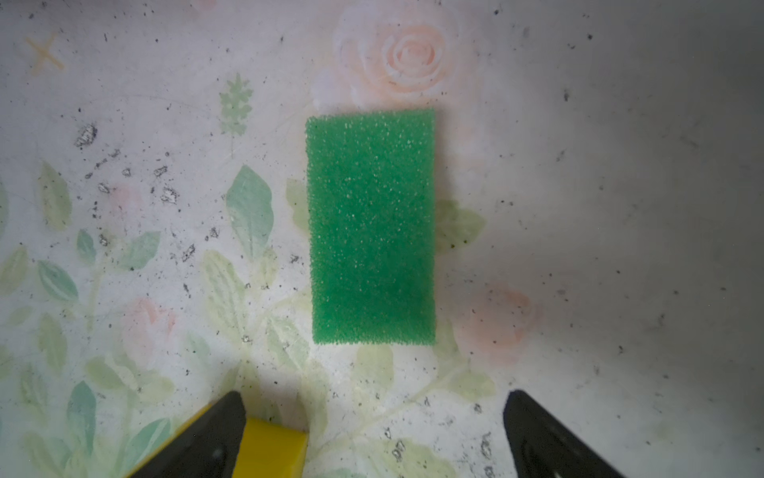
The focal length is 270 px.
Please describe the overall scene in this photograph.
A green, rectangular, sponge-like pad lies on a pale, worn surface printed with faded flowers and leaves. Two dark gripper fingers reach in from the bottom edge, and part of a yellow object is visible beside the left one. The surface is marked with many small dark specks and scuffs, and the corners of the image are dim.
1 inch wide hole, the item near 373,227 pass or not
No
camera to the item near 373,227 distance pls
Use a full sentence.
The camera is separated from the item near 373,227 by 5.6 inches.
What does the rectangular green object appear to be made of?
Porous foam or sponge material
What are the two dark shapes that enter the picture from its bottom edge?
They appear to be the fingers of the gripper that carries the camera.
